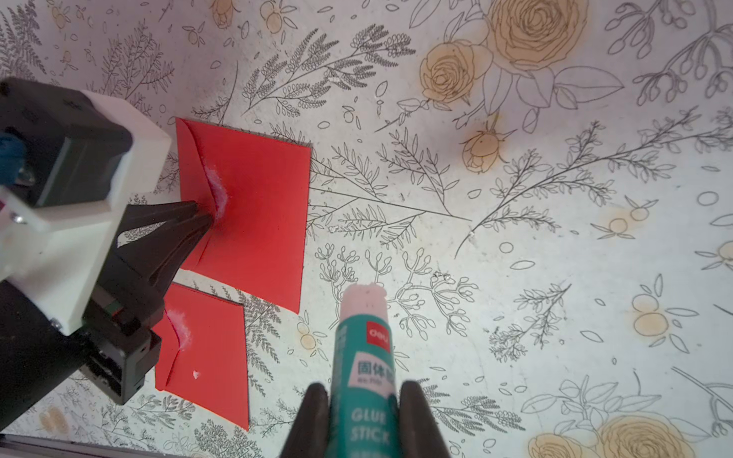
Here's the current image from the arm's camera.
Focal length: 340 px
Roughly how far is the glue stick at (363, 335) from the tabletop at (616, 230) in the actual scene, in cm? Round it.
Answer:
It's about 14 centimetres.
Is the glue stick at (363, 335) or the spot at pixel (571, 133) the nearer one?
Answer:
It looks like the glue stick at (363, 335) is nearer.
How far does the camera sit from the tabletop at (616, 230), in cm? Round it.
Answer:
Maybe 16 centimetres.
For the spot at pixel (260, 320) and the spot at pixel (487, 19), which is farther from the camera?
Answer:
My answer is the spot at pixel (260, 320).
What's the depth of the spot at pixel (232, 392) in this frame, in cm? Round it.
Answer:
I'd say 27 centimetres.
